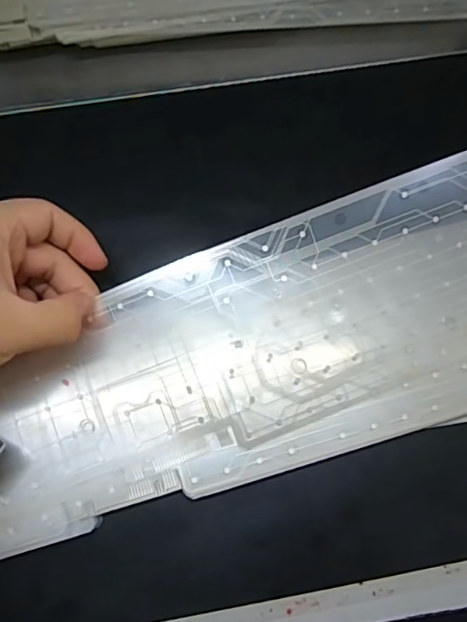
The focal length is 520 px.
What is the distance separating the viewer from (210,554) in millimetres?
273

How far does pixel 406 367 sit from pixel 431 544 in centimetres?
10.2

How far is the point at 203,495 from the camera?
0.906 feet

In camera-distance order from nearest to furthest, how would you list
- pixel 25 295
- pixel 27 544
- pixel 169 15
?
1. pixel 27 544
2. pixel 25 295
3. pixel 169 15

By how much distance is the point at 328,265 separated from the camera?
30.2cm

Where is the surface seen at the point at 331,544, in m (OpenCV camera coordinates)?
(0.055, 0.133, 0.277)

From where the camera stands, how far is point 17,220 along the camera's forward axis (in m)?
0.267

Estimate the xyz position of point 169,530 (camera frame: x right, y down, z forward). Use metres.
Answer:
(-0.036, 0.124, 0.277)

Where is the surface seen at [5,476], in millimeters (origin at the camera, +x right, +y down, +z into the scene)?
(-125, 93, 279)

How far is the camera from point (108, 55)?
36.6 cm

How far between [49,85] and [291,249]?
201 mm

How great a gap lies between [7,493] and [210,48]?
0.996ft

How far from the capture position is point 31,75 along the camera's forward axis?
365 millimetres

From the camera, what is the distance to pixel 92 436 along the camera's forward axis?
28.6cm

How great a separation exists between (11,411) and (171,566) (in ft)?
0.410

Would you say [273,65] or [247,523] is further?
[273,65]

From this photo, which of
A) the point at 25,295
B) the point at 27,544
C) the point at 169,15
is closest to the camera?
the point at 27,544

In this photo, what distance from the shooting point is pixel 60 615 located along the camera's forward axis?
265 millimetres

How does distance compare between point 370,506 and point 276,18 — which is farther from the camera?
point 276,18

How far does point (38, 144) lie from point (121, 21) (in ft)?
0.304

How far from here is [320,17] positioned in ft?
1.181

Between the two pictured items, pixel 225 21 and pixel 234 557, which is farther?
pixel 225 21

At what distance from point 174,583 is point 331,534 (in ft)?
0.299
